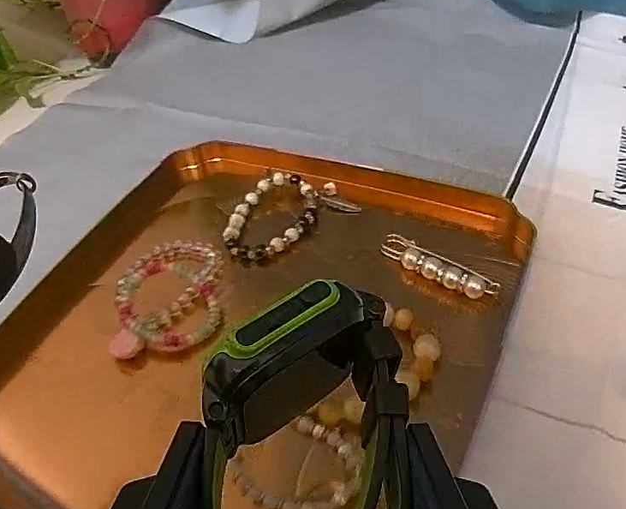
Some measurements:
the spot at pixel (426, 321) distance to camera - 0.248 m
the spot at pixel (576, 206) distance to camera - 0.301 m
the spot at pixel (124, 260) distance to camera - 0.315 m
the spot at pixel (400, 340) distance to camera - 0.240 m
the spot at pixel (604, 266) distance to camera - 0.261 m
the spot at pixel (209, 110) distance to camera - 0.456 m
